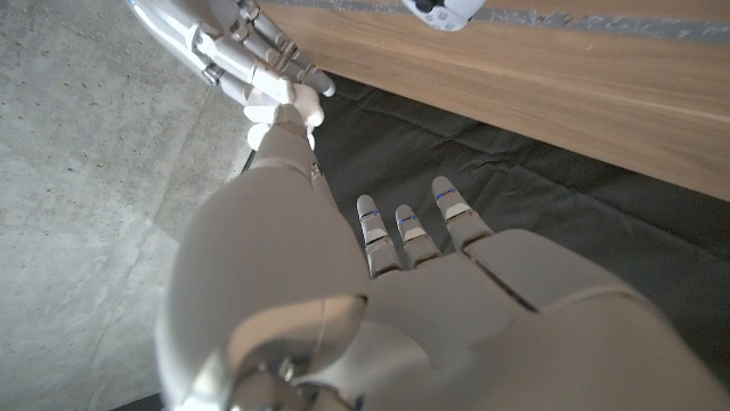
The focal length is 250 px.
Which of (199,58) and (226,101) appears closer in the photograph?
(199,58)

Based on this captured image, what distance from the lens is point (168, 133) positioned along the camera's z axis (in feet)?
2.393

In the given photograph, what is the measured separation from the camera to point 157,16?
167 millimetres

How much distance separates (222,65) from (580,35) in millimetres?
322

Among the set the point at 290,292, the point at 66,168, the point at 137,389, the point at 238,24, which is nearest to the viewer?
the point at 290,292

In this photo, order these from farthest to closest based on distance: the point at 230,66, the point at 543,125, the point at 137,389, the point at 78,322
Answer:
the point at 137,389, the point at 78,322, the point at 543,125, the point at 230,66

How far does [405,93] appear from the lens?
1.958 ft

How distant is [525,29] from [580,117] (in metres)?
0.156

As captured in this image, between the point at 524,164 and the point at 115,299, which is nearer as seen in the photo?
the point at 524,164

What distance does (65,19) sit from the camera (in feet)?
1.730

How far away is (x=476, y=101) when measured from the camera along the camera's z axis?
18.05 inches

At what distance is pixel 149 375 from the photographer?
1017 millimetres

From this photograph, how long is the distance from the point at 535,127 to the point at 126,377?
1.446 meters

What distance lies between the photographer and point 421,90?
1.776 ft

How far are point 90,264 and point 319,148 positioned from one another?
2.361ft

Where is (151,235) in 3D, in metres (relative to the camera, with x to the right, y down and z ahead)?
(-0.662, 0.069, 0.807)

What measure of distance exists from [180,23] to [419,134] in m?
0.505

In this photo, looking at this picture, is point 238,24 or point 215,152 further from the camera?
point 215,152

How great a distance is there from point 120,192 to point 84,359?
53.8cm

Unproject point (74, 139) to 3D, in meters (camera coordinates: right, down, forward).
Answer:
(-0.677, -0.158, 0.604)

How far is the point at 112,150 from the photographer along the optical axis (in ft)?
2.163

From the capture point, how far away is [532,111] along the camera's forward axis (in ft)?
1.302

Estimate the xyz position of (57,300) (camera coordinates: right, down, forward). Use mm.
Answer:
(-834, 225, 702)
